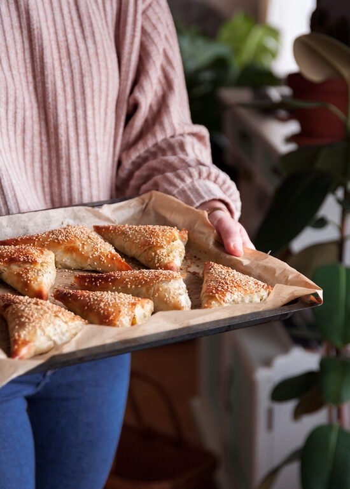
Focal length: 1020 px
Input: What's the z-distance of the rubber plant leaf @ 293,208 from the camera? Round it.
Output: 5 feet
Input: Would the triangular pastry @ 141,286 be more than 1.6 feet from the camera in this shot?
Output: yes
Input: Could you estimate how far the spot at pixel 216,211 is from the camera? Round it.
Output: 4 feet
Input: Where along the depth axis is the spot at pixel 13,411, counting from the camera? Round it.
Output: 4 feet
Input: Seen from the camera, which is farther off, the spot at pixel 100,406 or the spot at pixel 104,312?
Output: the spot at pixel 100,406
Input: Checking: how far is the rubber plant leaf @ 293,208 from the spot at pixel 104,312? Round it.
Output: 2 feet
